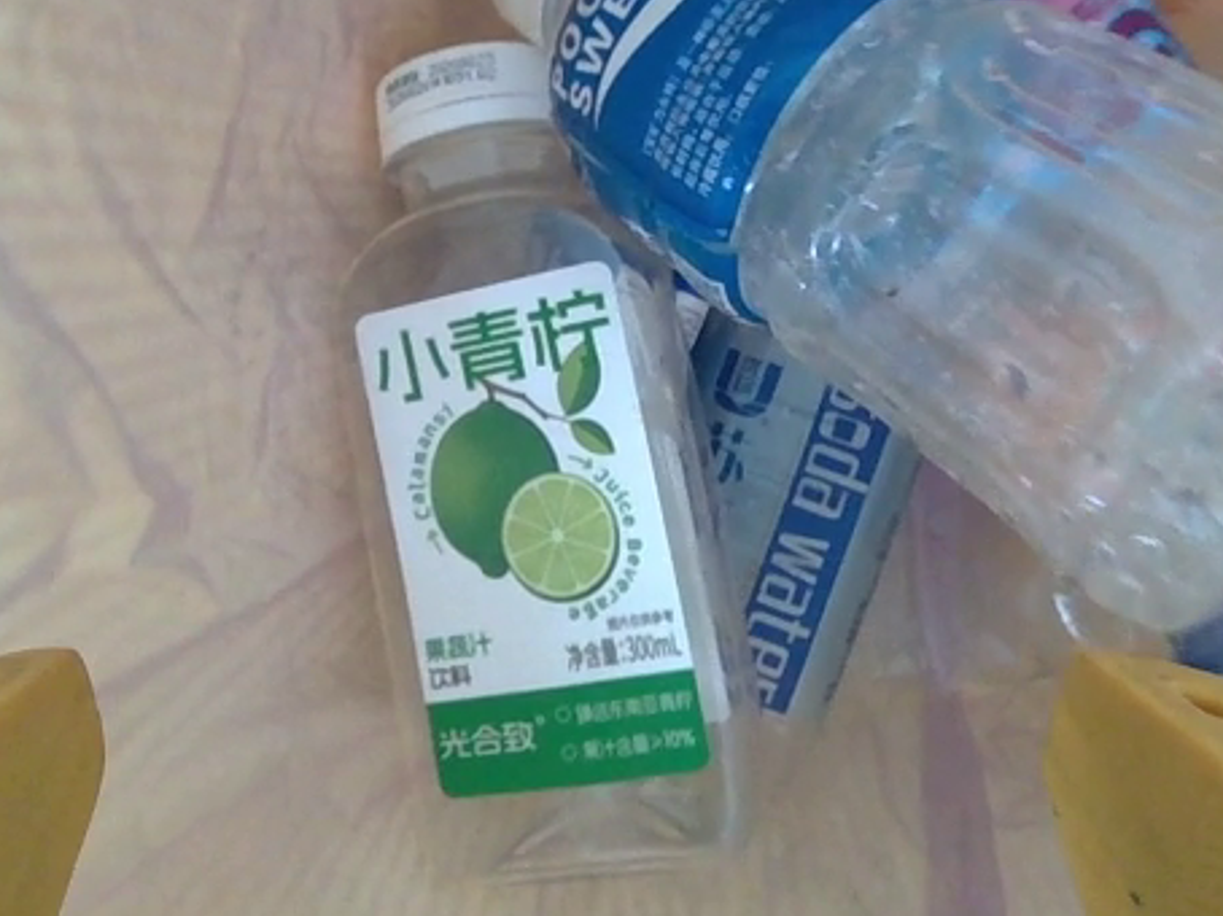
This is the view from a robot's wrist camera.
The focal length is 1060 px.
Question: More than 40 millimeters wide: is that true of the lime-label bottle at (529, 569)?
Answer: yes

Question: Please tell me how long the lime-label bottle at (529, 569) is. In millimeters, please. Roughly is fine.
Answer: 157 millimeters

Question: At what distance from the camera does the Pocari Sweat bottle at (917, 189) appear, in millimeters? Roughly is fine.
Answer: 141 millimeters

